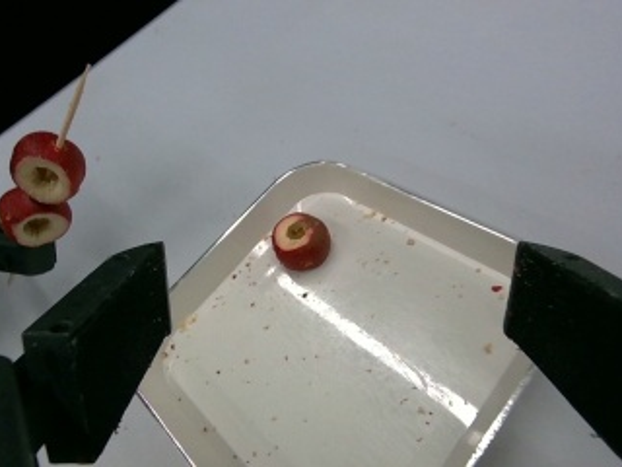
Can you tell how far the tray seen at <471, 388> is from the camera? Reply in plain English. Its depth is about 0.163 m.
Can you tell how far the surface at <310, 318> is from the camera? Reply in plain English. Its depth is about 0.199 m.
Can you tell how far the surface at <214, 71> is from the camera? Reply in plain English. Its depth is about 0.363 m.
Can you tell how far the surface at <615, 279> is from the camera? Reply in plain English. Its depth is about 0.078 m.
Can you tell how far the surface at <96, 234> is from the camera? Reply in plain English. Its depth is about 0.286 m.
